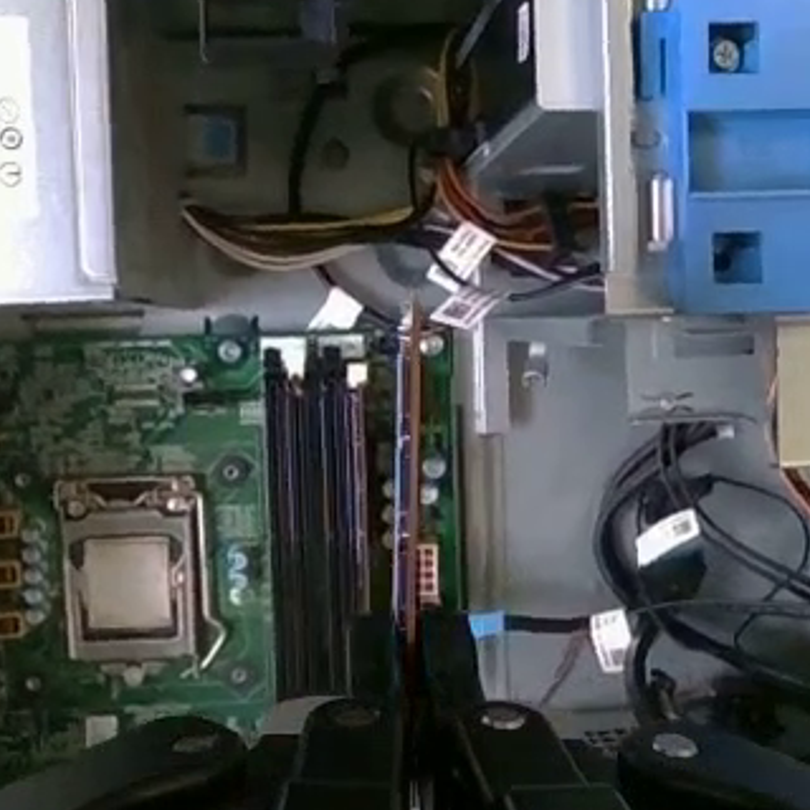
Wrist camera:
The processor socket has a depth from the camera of 35.9 centimeters.
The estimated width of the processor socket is 5.0 centimeters.
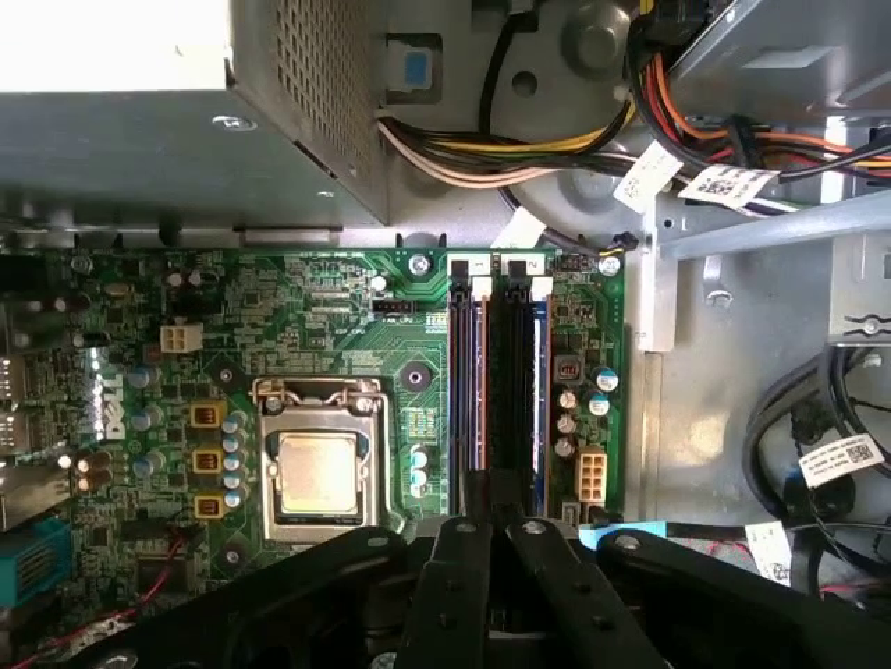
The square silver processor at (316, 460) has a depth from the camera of 21.5 centimeters.
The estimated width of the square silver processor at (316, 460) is 3.1 centimeters.
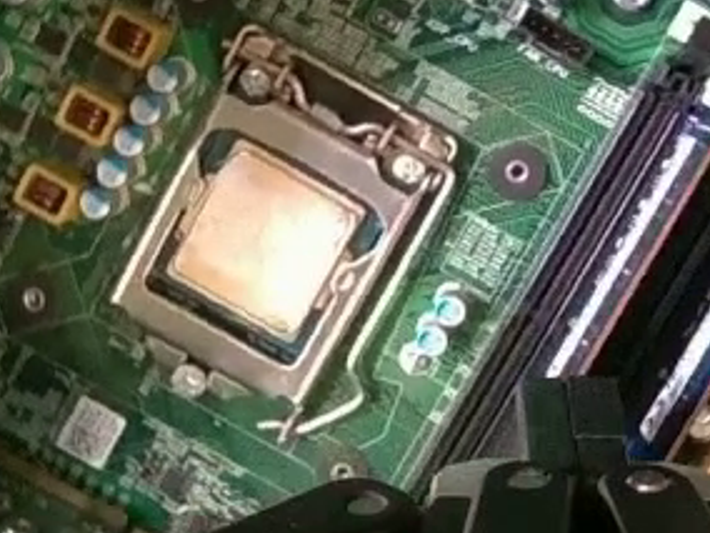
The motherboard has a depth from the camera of 20.1 centimeters.
